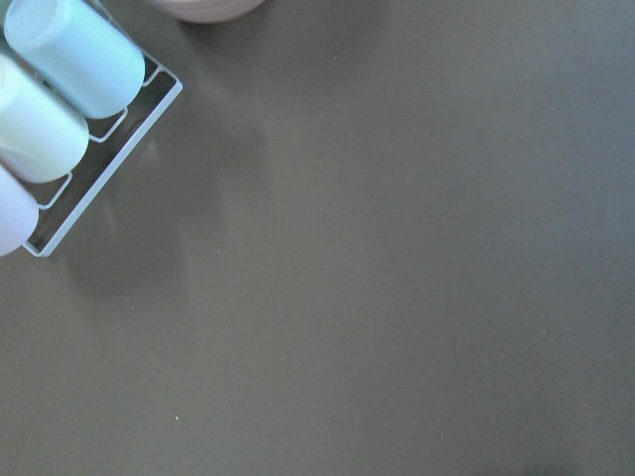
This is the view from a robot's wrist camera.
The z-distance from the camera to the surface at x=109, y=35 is 366 mm.
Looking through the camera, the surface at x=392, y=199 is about 459 mm away.
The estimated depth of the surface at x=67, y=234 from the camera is 477 mm.
